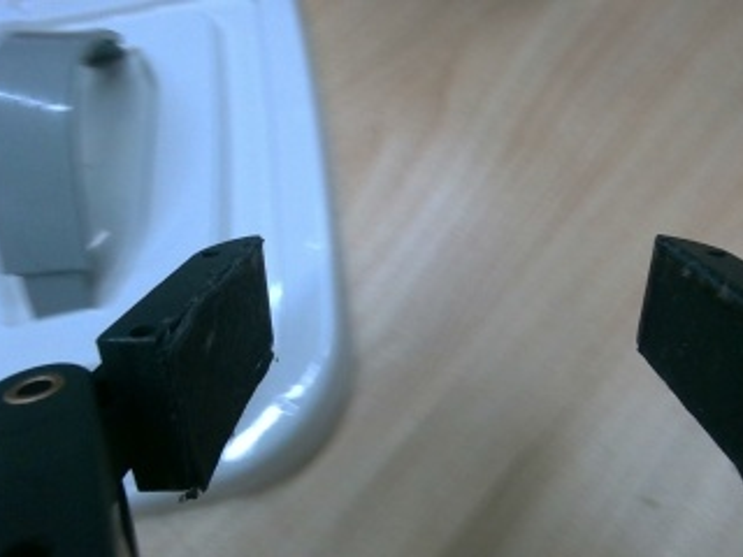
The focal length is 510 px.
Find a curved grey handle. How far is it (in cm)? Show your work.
Location: (31, 87)
Opposite edges: (25, 279), (57, 33)
Span in the image = sqrt((57 - 25)^2 + (279 - 33)^2) = 248 px
Real span ≈ 7.5 cm
Distance from the camera = focal length * real span / span in the image = 510 * 7.5 / 248 = 15.4 cm
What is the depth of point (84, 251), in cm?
14.5
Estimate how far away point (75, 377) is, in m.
0.07
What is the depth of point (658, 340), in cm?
9.4
